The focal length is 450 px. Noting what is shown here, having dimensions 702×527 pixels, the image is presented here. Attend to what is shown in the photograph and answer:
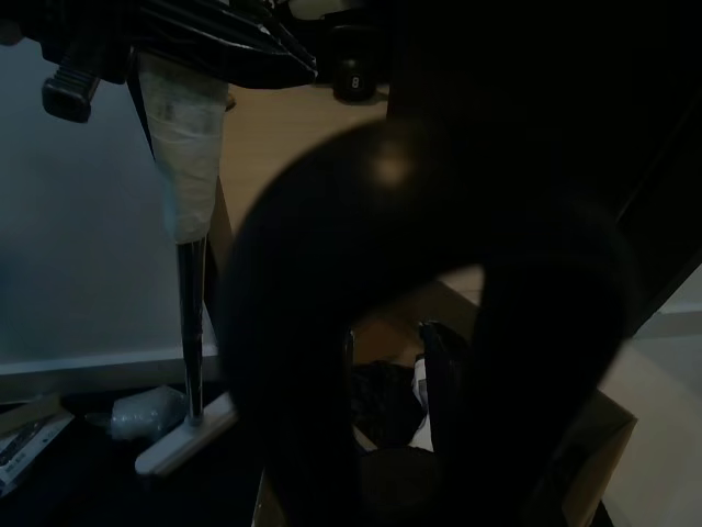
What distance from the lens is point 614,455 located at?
533 mm

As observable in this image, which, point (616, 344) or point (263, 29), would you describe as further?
point (263, 29)

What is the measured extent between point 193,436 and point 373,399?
0.880 ft

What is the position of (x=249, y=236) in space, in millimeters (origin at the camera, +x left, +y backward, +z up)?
(18, -79, 5)

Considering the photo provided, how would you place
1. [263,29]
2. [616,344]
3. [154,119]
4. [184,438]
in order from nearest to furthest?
[616,344] → [263,29] → [154,119] → [184,438]

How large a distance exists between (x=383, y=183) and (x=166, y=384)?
761 mm

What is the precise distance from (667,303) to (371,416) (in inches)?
22.56

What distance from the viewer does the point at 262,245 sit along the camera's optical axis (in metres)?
0.075

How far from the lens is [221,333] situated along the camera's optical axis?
8.4cm

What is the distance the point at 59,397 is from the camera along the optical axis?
69.4 centimetres

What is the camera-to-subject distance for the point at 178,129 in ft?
0.823

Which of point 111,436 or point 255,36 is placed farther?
point 111,436

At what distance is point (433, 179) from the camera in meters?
0.064

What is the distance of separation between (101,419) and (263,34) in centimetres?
68.9

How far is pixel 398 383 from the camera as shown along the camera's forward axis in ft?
2.352

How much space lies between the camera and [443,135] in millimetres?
75

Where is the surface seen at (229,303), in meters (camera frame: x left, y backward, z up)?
(0.021, -0.080, -0.007)

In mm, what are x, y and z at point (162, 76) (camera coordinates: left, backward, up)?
(93, -220, 94)

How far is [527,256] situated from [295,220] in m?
0.036

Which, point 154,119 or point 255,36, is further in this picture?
point 154,119

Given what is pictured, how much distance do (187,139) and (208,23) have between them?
0.083m

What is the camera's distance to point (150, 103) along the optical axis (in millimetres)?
238

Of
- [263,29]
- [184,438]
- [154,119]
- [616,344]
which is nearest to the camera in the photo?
[616,344]
